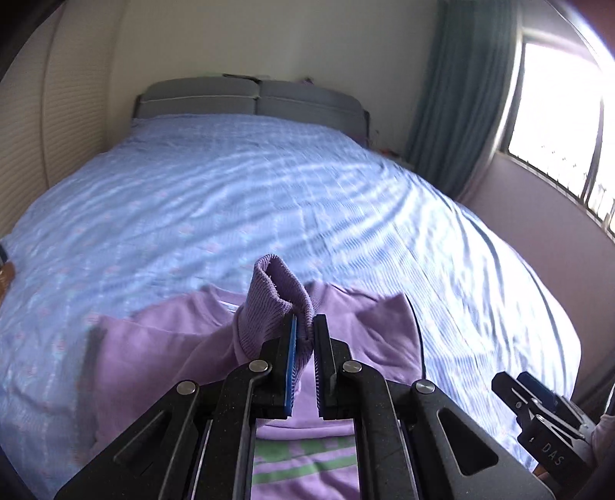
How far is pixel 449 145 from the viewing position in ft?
5.087

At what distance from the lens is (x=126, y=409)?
13.6 centimetres

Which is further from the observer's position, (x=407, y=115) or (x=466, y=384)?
(x=407, y=115)

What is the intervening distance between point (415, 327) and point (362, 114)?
1.945 m

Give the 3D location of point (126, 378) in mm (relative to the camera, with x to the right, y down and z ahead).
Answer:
(-168, 110, 155)

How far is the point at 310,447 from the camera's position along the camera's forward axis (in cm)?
16.8

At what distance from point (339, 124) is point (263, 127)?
72.6cm

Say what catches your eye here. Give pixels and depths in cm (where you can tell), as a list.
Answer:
- green curtain (461, 89): 124.2 cm
- window (557, 115)

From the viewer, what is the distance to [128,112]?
126.8 cm

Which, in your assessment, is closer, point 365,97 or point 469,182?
point 469,182

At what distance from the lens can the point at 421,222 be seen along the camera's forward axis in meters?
0.574

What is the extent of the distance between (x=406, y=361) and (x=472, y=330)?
0.188 m

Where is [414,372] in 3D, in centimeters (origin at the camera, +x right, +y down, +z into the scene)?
(12.2, 12.2, 22.0)

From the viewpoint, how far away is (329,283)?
1.032ft

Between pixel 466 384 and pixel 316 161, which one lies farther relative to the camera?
pixel 316 161

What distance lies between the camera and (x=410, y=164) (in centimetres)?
202.1

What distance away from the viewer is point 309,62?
1.472 m

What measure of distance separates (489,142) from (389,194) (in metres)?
1.286
